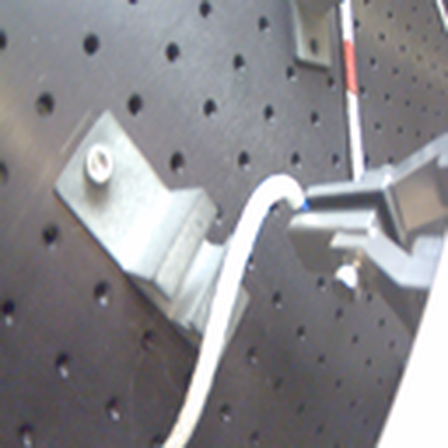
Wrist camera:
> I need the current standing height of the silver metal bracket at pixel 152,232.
Its top is 3 cm up.
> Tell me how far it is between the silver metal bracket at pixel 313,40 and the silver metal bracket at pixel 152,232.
Around 13 cm.
